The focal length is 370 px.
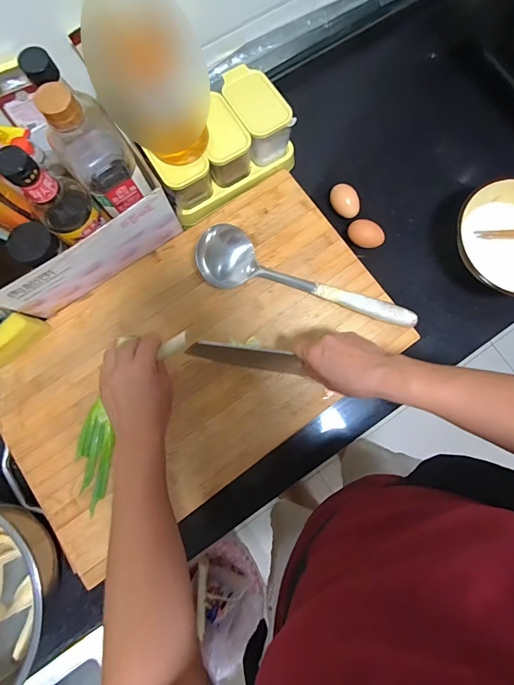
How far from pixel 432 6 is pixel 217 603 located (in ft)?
3.311

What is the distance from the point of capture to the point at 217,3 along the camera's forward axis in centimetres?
48.9

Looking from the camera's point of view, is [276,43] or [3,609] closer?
[3,609]

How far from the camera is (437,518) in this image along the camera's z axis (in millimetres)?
285

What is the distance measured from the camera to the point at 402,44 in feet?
1.957

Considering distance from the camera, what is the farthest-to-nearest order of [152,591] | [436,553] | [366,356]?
[366,356] > [152,591] > [436,553]

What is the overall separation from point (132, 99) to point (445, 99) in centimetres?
54.9

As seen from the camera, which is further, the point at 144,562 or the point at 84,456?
the point at 84,456

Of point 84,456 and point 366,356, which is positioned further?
point 84,456

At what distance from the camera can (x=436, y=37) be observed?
579 mm

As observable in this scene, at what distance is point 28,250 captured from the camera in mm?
435

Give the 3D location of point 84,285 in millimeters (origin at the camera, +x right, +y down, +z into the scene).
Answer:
(-239, -82, 518)

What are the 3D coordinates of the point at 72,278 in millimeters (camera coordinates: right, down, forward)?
(-237, -85, 479)

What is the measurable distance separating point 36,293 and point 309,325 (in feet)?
1.193

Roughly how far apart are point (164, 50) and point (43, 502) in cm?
55.1

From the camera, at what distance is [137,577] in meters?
0.335

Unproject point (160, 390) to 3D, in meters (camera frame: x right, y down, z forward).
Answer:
(-0.106, 0.051, 0.417)

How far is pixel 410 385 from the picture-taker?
371mm

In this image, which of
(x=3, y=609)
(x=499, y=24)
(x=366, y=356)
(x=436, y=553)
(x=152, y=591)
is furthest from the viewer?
(x=499, y=24)

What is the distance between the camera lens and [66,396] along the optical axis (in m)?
0.530

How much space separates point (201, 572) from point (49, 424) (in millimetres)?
310

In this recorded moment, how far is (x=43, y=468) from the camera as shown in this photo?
0.517m

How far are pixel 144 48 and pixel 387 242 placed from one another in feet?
1.340
